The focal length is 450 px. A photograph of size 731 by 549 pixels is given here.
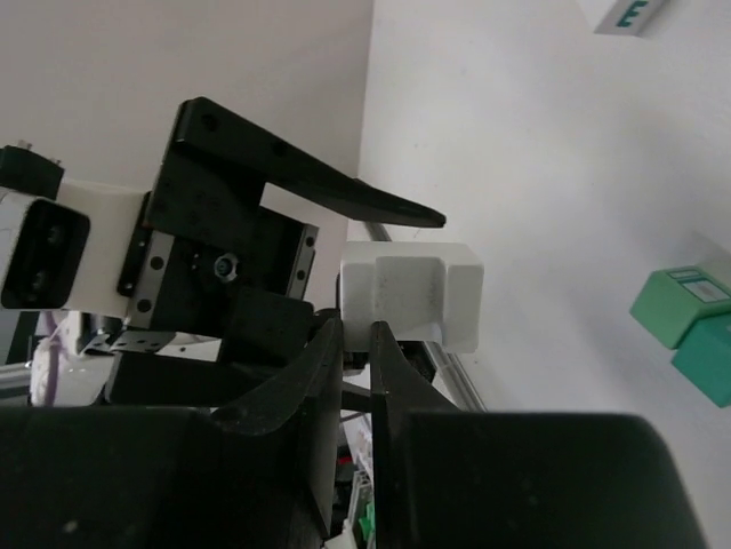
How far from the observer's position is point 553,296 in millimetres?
342

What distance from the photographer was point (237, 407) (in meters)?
0.077

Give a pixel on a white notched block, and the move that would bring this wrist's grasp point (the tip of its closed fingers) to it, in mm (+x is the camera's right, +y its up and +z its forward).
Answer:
[411,295], offset (17, 11, -4)

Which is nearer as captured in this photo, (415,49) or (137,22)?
(415,49)

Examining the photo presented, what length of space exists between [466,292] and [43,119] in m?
0.702

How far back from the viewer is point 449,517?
0.029m

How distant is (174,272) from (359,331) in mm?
109

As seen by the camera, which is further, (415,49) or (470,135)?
(415,49)

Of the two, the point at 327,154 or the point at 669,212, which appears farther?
the point at 327,154

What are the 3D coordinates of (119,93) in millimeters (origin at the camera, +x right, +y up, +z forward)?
(-356, 247, 616)

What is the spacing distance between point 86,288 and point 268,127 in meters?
0.573

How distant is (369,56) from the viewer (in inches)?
26.73

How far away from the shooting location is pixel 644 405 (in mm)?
272

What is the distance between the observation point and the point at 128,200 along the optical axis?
19.5cm

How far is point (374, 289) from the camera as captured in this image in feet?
0.469

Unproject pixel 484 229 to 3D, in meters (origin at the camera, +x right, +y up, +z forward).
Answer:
(0.103, 0.040, 0.425)

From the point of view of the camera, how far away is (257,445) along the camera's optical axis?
0.044 meters

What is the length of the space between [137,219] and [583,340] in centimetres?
28.9
